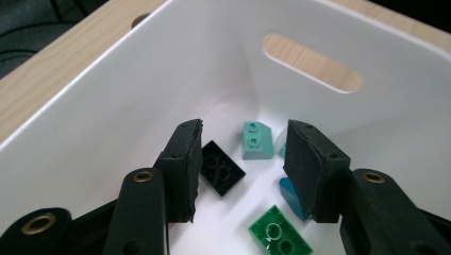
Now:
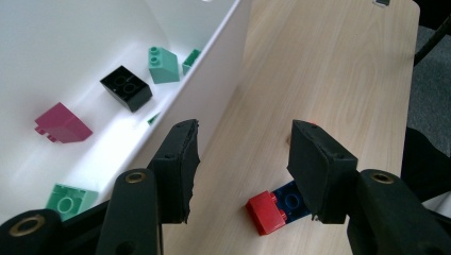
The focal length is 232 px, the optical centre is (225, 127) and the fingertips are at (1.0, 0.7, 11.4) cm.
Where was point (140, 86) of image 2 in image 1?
[236, 174]
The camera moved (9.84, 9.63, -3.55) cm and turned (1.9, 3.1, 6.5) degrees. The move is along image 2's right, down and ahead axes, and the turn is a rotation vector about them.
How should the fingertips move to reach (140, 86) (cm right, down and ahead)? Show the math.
In image 1: (236, 174)
Lens distortion: small
With the camera's turn undone = (236, 174) rotated by (-1.9, -3.1, -6.5) degrees = (229, 181)
Disparity in y = 181 - 86 = 95 px
Pixels from centre = 181 - 127 = 54 px
Depth = (focal length * move down - pixels from centre * move ahead) / disparity = (232 * 9.63 - 54 * (-3.55)) / 95 = (2234.16 - (-191.7)) / 95 = 2425.86 / 95 = 25.5 cm
Right of the camera = (x - centre x) * depth / focal length = (140 - 225) * 25.5 / 232 = -9.3 cm
Down from the camera = (y - centre y) * depth / focal length = (86 - 127) * 25.5 / 232 = -4.5 cm
From the fingertips = (right, down, depth) - fingertips = (-9.3, -4.5, 25.5) - (1.0, 0.7, 11.4) = (-10.3, -5.2, 14.1) cm
Between the fingers? no
